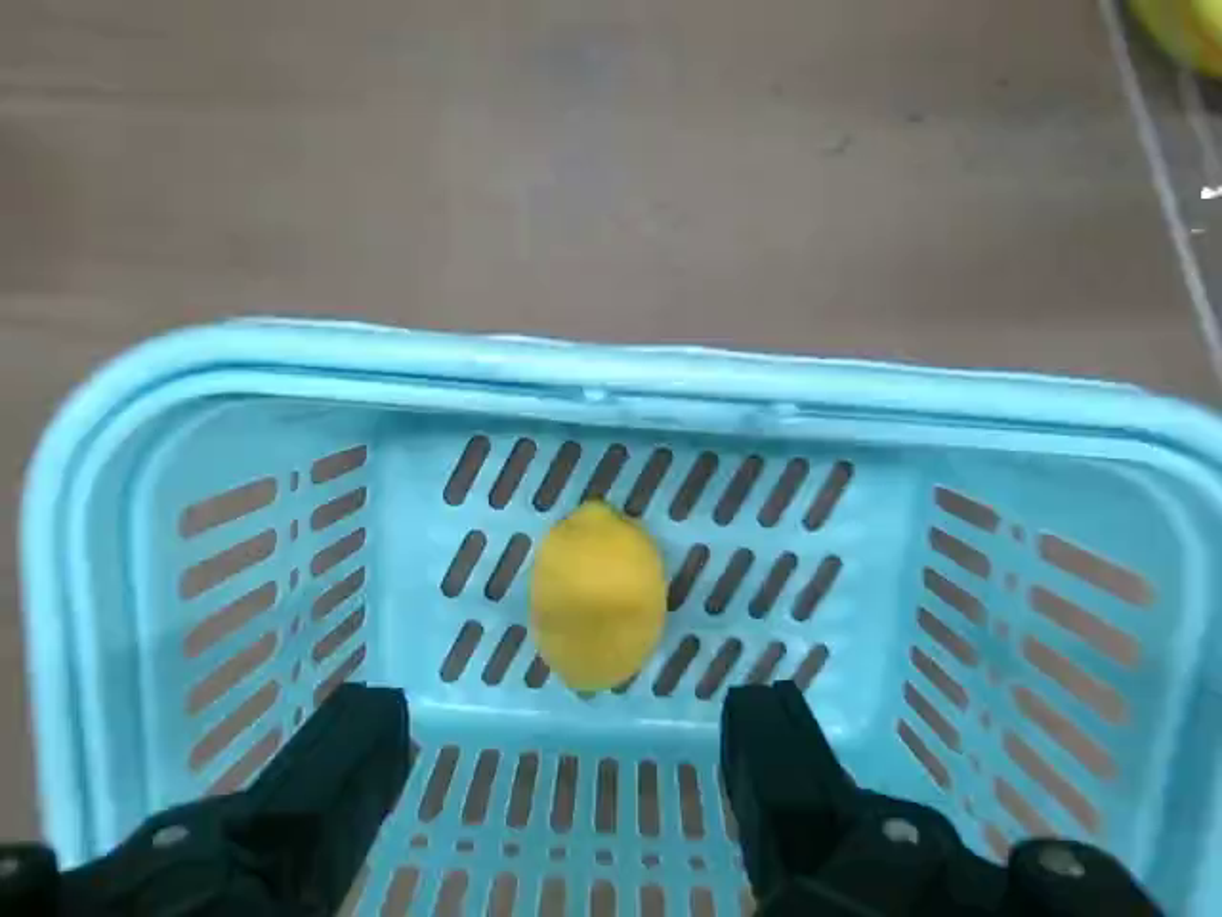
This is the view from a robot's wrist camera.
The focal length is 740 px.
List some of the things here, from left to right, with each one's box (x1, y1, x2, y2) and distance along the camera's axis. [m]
light blue plastic basket: [23, 321, 1222, 915]; 0.287 m
yellow green fruit: [529, 501, 666, 692]; 0.306 m

